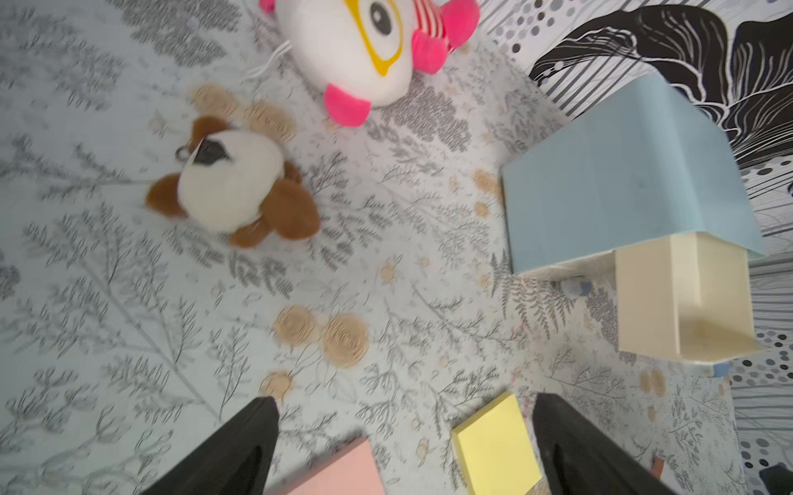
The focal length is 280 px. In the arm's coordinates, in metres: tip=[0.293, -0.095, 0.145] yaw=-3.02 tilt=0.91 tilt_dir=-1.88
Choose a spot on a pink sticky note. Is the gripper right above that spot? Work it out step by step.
Pink sticky note: at (348, 475)
Where the gripper would land: (315, 377)
Gap right in the image ~ 0.028 m
Gap up in the image ~ -0.061 m
Image right, in the arm's axes = (cos(yaw), sin(yaw)) = (cos(-3.02), sin(-3.02)) = (-0.993, -0.121)
Image up, in the arm's axes = (-sin(yaw), cos(yaw)) = (0.121, -0.993)
Move = gap right * image right + gap up * image up = 0.028 * (-0.993, -0.121) + (-0.061) * (0.121, -0.993) = (-0.035, 0.057) m
Goal = tip + move = (0.293, -0.095) + (-0.035, 0.057) = (0.258, -0.038) m
Distance to move = sqrt((-0.035)**2 + 0.057**2) = 0.067 m
Lined up (within 0.02 m)? 0.067 >= 0.02, so no
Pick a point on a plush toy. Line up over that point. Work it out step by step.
Plush toy: at (235, 189)
Where the gripper would land: (315, 377)
Gap right in the image ~ -0.069 m
Gap up in the image ~ 0.110 m
Image right, in the arm's axes = (cos(yaw), sin(yaw)) = (cos(-3.02), sin(-3.02)) = (-0.993, -0.121)
Image up, in the arm's axes = (-sin(yaw), cos(yaw)) = (0.121, -0.993)
Move = gap right * image right + gap up * image up = -0.069 * (-0.993, -0.121) + 0.110 * (0.121, -0.993) = (0.082, -0.101) m
Goal = tip + move = (0.293, -0.095) + (0.082, -0.101) = (0.375, -0.196) m
Distance to move = sqrt(0.082**2 + (-0.101)**2) = 0.130 m
Already lined up (within 0.02 m)? 0.130 >= 0.02, so no
